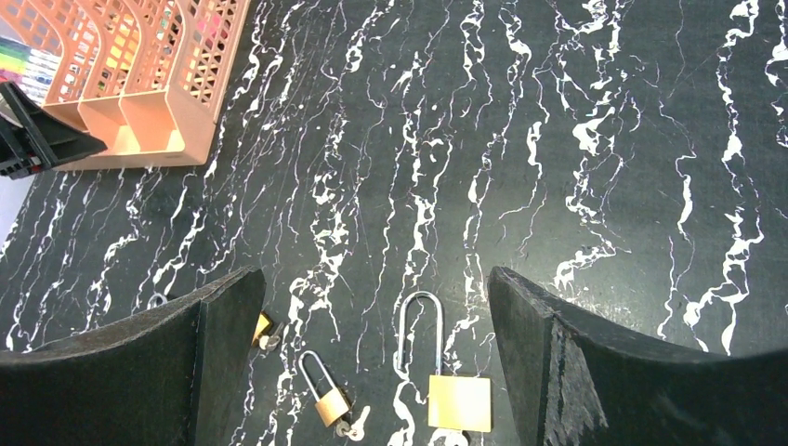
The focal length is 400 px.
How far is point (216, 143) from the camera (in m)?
0.581
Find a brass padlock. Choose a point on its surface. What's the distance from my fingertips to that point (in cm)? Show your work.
Where the fingertips would meet: at (373, 274), depth ≈ 14.9 cm
Brass padlock: at (332, 406), depth ≈ 40.2 cm
Ahead = object depth − fingertip depth = 40.2 − 14.9 = 25.3 cm
Right of the fingertips ≈ -5.5 cm
Down from the fingertips ≈ 16.2 cm
Distance = √(ahead² + right² + down²) = √(25.3² + (-5.5)² + 16.2²) = 30.5 cm
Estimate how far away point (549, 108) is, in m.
0.440
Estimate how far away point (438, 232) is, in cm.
43.7
